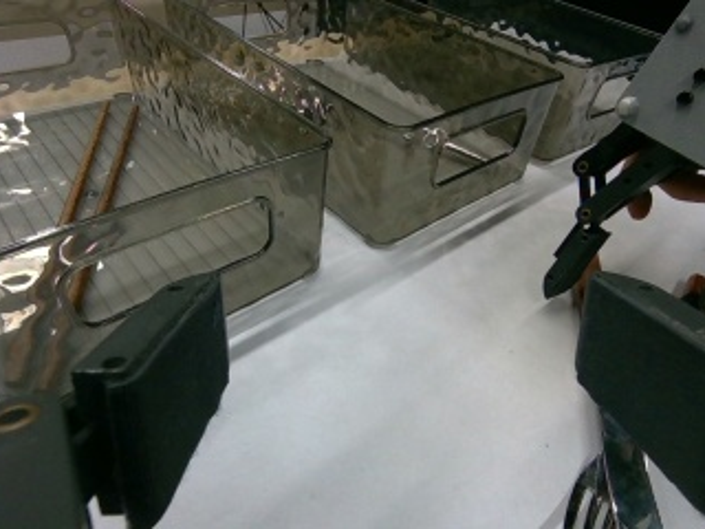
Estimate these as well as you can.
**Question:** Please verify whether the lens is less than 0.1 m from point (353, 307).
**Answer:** No.

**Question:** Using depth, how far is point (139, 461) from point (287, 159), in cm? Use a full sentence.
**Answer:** From point (139, 461) to point (287, 159) it is 14.5 cm.

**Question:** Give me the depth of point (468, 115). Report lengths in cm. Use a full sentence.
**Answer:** From the viewpoint of this photo, point (468, 115) is 25.0 cm away.

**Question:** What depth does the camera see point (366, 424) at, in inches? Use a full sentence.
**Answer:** Measured from the camera, point (366, 424) is 7.6 in away.

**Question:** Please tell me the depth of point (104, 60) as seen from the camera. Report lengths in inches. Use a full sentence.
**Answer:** The z-distance from the camera to point (104, 60) is 14.4 in.

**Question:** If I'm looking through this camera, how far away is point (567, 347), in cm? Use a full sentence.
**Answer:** The depth of point (567, 347) is 23.2 cm.

